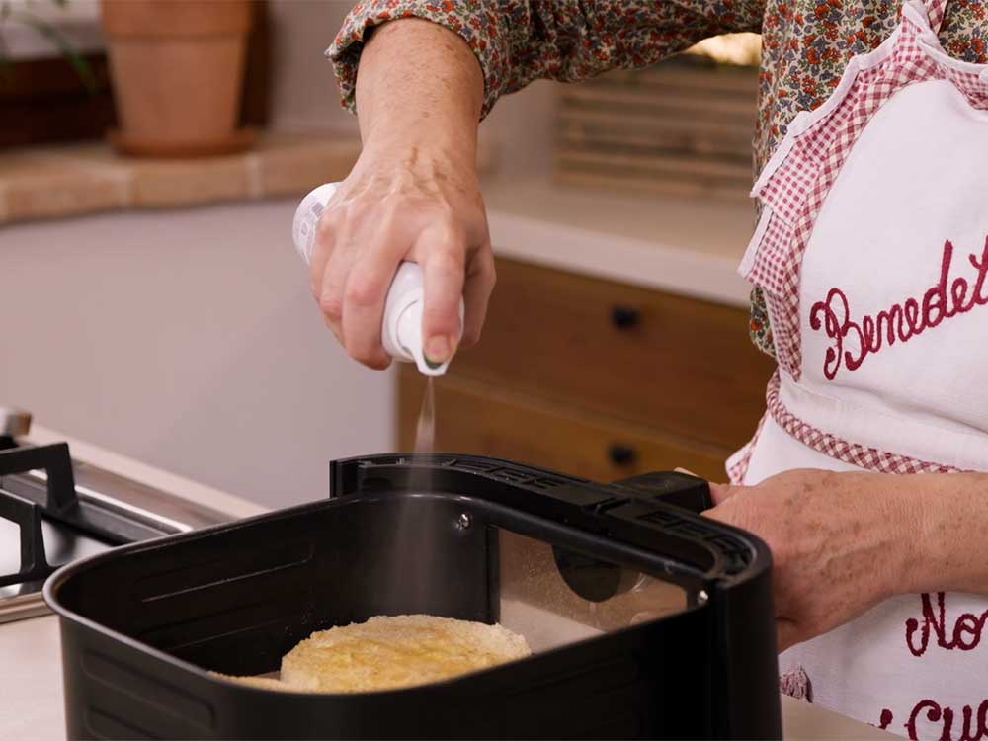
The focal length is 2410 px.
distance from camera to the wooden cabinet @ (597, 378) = 9 ft
